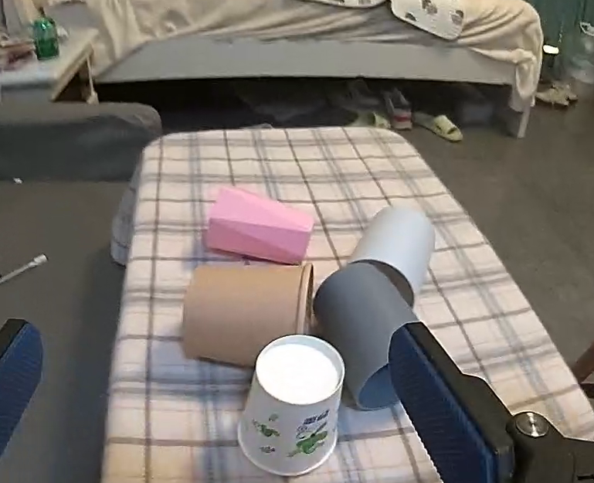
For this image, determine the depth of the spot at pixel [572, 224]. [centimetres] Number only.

148.2

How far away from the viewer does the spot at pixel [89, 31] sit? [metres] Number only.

1.365

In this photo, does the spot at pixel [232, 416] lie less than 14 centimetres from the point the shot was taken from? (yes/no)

no

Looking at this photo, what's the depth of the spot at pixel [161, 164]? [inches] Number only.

24.1

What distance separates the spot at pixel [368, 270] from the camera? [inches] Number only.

14.9

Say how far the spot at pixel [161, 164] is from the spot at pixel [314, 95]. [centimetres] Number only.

156.1

